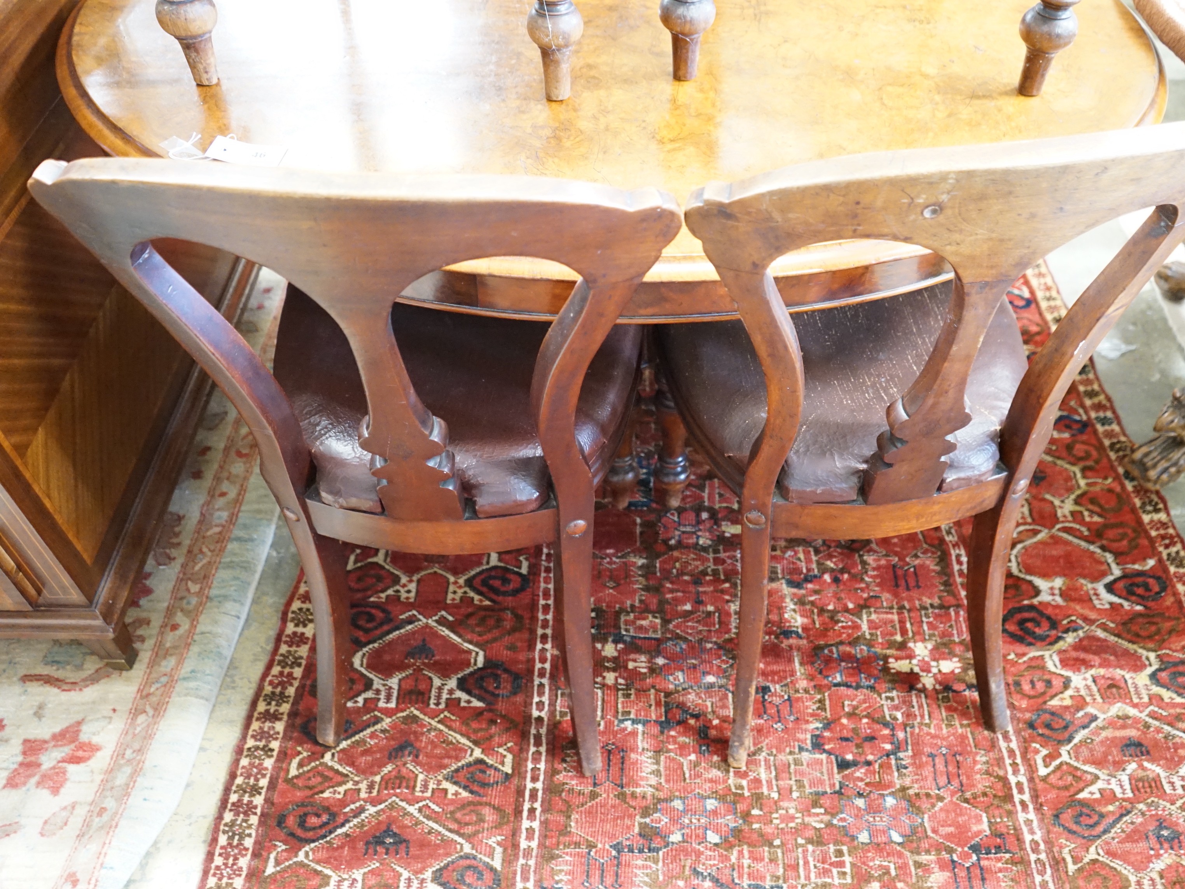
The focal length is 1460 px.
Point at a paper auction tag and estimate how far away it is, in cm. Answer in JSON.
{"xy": [244, 152], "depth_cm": 165.3}
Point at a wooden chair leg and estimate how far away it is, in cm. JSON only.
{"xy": [748, 639], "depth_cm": 188.8}
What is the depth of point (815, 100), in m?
1.764
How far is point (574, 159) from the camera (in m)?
1.666
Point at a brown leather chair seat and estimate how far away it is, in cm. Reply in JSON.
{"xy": [455, 393], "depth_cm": 173.8}
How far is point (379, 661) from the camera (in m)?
2.119
